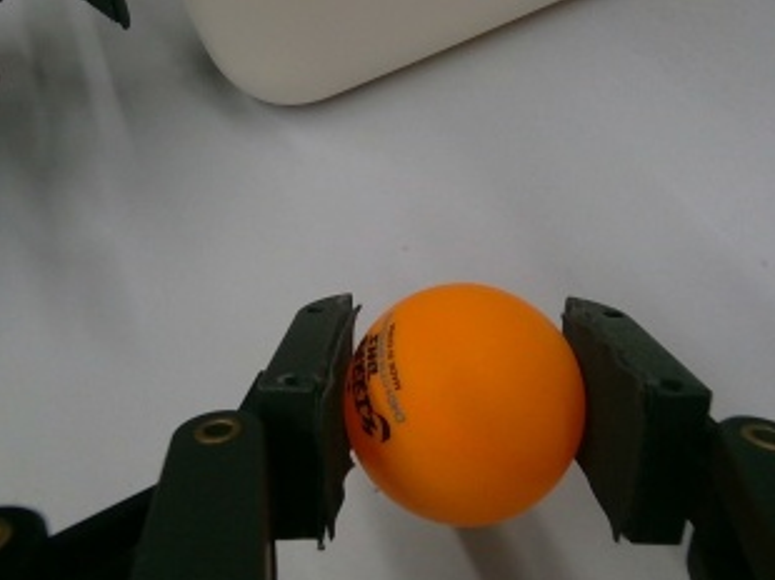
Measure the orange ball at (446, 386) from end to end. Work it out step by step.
Real size ≈ 3.5 cm
Edges: (380, 320), (549, 489)
Size in the image = √((549 - 380)² + (489 - 320)²) = 239 px
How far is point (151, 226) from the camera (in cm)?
19.0
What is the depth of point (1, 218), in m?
0.200
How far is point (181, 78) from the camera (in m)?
0.228
